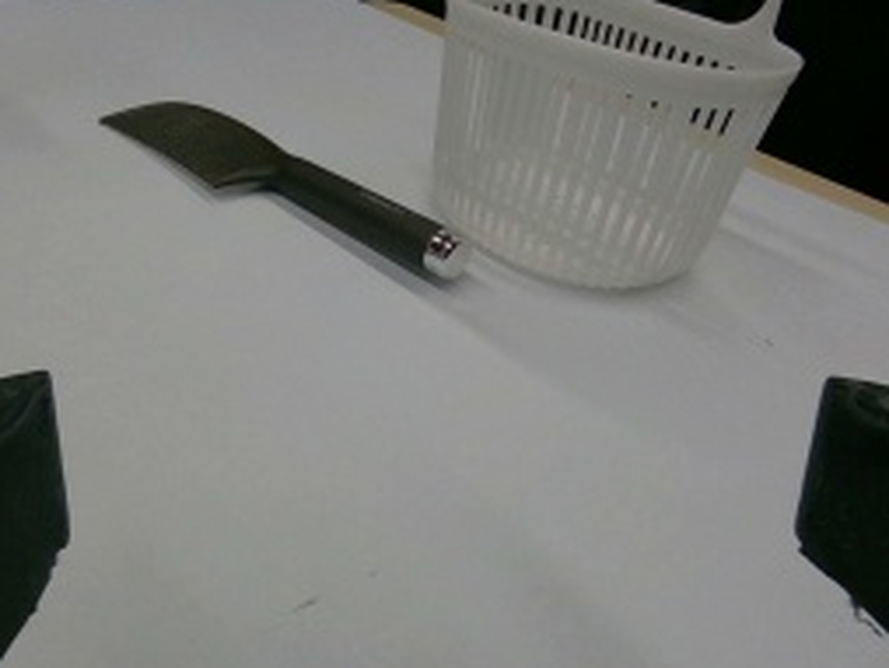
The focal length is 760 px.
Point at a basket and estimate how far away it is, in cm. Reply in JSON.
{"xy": [607, 127], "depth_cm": 26.0}
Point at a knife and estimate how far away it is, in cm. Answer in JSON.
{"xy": [281, 173], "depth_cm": 34.5}
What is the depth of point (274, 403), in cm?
23.8
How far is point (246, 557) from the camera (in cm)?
19.2
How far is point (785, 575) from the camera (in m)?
0.21
